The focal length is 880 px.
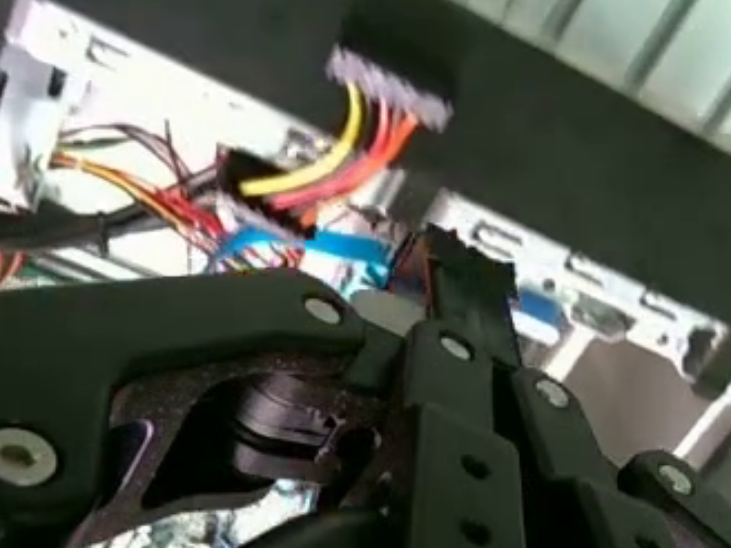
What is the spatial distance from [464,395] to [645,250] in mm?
107

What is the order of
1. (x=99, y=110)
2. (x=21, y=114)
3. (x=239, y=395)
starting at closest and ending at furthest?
(x=239, y=395), (x=21, y=114), (x=99, y=110)

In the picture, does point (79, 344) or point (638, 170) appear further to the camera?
point (638, 170)

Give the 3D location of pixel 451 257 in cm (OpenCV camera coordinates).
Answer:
(1.5, -0.3, 15.5)

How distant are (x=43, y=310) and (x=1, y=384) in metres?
0.013

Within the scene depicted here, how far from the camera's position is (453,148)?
0.190 meters

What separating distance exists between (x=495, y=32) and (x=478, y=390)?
93 mm

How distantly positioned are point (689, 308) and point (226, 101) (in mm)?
117

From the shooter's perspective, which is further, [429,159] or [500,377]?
[429,159]

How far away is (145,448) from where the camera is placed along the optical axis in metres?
0.096

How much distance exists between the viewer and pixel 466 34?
0.179m

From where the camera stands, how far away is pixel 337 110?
0.186 meters

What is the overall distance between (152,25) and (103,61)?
15 millimetres

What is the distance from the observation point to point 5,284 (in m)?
0.359

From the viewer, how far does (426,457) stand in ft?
0.288

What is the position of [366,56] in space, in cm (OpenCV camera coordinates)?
(0.0, -4.0, 16.8)

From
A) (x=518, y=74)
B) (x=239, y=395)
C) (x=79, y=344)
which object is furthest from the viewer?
(x=518, y=74)

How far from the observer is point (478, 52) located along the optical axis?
18.1 cm

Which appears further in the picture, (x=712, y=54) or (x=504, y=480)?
(x=712, y=54)

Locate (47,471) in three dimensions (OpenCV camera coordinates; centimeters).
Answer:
(-2.5, 1.6, 7.1)

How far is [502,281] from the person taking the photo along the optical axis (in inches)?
6.18

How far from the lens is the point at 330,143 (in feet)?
0.636

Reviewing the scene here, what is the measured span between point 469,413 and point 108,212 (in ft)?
0.787
